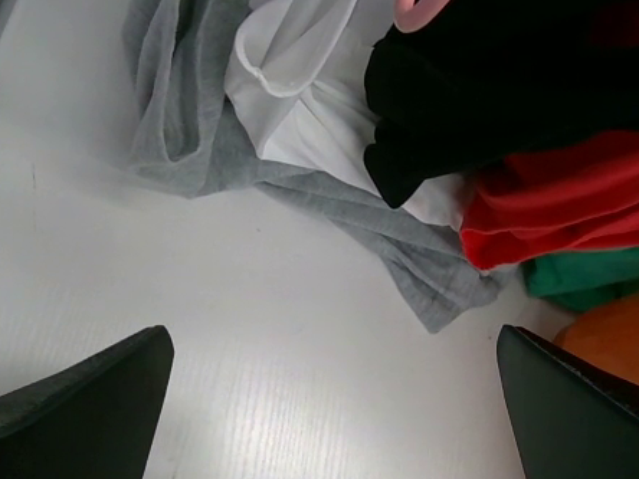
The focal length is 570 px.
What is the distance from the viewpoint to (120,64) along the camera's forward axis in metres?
0.397

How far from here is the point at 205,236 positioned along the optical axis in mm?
379

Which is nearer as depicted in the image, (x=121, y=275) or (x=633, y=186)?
(x=633, y=186)

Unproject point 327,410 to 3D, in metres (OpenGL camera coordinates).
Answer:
(0.005, -0.115, -0.373)

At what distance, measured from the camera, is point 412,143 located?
0.323 metres

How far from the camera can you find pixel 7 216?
346mm

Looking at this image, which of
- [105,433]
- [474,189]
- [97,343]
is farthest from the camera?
[474,189]

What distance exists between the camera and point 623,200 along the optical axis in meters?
0.263

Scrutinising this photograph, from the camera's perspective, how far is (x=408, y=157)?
32.7cm

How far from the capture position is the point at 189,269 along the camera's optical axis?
0.369 metres

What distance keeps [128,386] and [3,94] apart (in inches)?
12.50

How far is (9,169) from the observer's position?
35.4 centimetres

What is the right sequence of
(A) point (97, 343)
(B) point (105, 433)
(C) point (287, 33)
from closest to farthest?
1. (B) point (105, 433)
2. (C) point (287, 33)
3. (A) point (97, 343)

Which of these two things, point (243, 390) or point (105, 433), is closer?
point (105, 433)

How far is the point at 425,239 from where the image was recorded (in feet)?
1.315

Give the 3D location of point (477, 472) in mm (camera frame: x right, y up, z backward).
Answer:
(115, -169, -396)

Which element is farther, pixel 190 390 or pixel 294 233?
pixel 294 233

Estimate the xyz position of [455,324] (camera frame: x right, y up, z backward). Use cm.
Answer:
(10.5, -6.5, -42.8)

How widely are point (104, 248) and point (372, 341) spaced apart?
18.9 cm

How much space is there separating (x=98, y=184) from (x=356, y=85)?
0.187 meters

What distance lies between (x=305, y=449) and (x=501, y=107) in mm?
240

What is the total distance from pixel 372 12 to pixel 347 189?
16.0 cm

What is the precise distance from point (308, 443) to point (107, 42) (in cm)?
30.4
